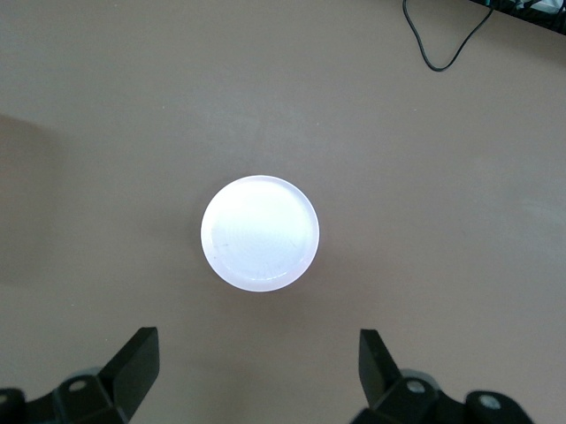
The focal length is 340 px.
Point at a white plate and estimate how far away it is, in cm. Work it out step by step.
Pixel: (260, 223)
Endpoints: (201, 233), (318, 233)
Size in pixels = 318 - 201 = 117 px
True size: about 18.6 cm
Distance = focal length * true size / size in pixels = 340 * 18.6 / 117 = 54.1 cm
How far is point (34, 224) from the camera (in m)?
0.535
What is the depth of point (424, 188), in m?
0.560
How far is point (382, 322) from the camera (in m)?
0.582
